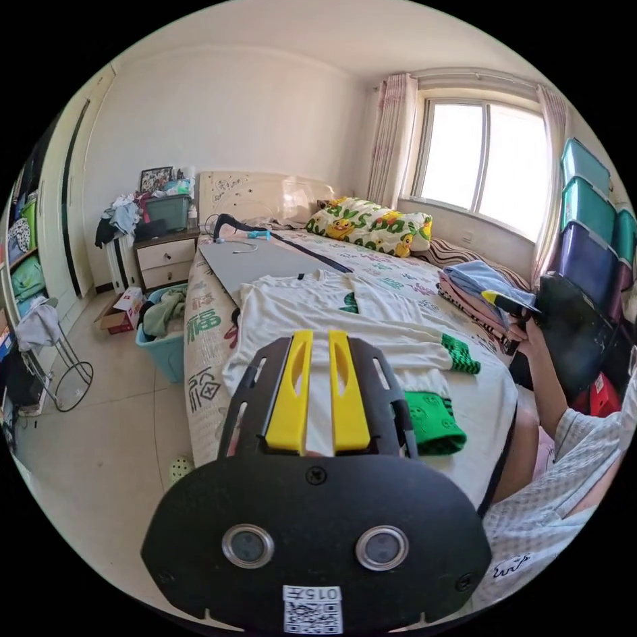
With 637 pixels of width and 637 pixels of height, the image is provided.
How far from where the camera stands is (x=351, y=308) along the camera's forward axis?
0.60m

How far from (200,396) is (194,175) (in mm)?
2714

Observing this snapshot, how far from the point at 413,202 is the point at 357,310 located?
2.52 meters

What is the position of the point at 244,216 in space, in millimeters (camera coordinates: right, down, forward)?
(-990, -1377, 2225)

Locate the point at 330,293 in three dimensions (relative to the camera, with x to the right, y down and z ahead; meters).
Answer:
(0.046, -0.090, 0.686)

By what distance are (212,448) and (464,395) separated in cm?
49.2

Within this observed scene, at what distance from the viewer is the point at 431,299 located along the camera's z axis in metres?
0.83

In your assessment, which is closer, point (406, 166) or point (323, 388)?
point (323, 388)

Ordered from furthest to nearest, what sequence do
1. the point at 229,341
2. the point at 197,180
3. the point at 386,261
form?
1. the point at 197,180
2. the point at 386,261
3. the point at 229,341

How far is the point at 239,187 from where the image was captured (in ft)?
6.72

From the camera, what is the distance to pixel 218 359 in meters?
0.38

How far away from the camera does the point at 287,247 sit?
1349mm

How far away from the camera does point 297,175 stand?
2385mm

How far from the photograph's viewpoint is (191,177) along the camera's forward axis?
1621 mm

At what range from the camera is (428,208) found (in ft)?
6.62

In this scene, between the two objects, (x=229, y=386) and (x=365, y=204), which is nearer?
(x=229, y=386)

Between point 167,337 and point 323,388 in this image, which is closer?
point 323,388

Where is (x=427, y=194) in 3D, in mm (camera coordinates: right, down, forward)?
(1603, -1851, 2181)

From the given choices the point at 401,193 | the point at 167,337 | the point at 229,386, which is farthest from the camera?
the point at 401,193

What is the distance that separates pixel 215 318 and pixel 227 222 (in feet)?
5.25

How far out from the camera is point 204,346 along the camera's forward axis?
0.41m

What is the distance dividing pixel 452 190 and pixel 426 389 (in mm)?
2930

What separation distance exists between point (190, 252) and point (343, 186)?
2674 millimetres
